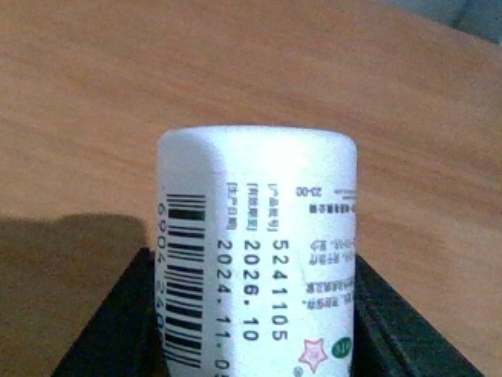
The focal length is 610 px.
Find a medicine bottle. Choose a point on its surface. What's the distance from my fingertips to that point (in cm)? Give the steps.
Where the fingertips would meet: at (239, 273), depth ≈ 10.0 cm
Medicine bottle: at (256, 268), depth ≈ 7.6 cm
Ahead = object depth - fingertip depth = 7.6 - 10.0 = -2.4 cm
Right of the fingertips ≈ 0.0 cm
Down from the fingertips ≈ -0.6 cm
Distance = √(ahead² + right² + down²) = √((-2.4)² + 0.0² + (-0.6)²) = 2.5 cm
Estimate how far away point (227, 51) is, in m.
0.31
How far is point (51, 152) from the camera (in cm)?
22.1
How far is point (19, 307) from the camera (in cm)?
17.2
